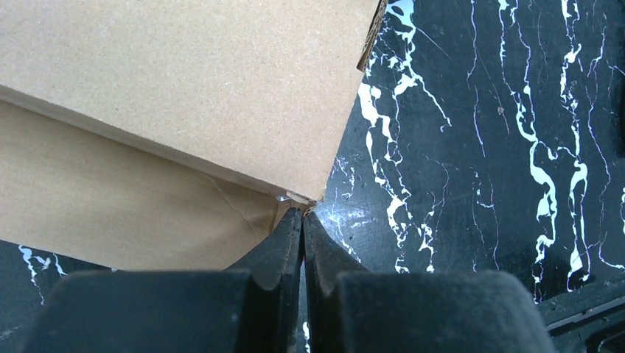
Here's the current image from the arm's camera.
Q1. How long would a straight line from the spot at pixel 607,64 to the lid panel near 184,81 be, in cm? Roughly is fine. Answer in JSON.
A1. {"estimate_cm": 35}

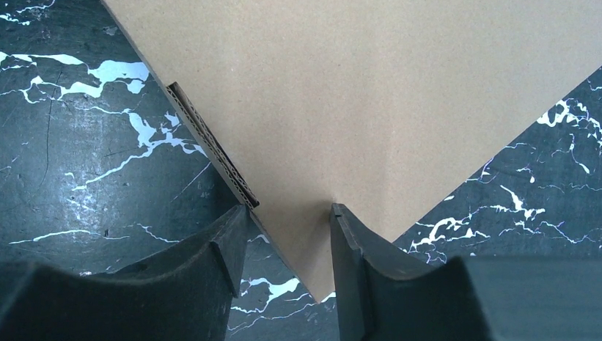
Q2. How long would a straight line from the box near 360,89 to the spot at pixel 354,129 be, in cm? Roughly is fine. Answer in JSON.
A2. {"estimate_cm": 2}

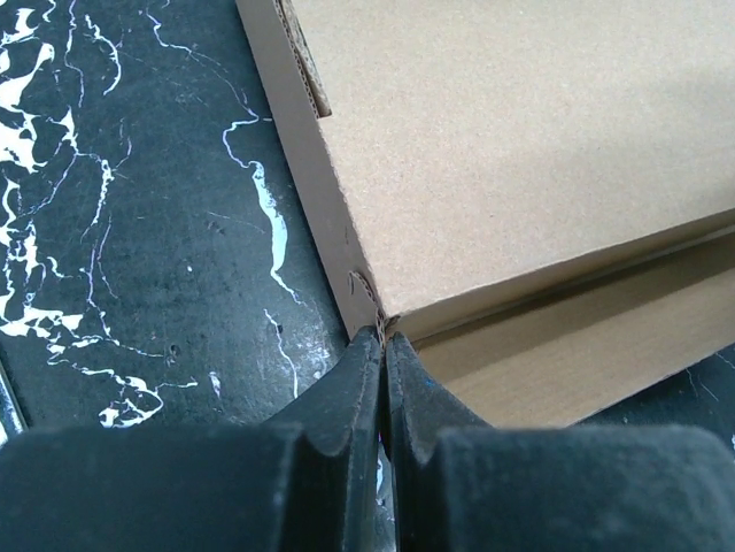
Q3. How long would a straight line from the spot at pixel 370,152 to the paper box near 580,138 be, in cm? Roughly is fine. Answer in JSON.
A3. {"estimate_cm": 7}

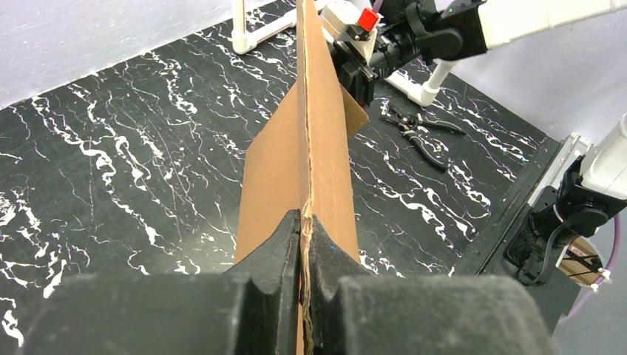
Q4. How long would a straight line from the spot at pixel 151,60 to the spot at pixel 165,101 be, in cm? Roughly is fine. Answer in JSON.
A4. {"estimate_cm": 12}

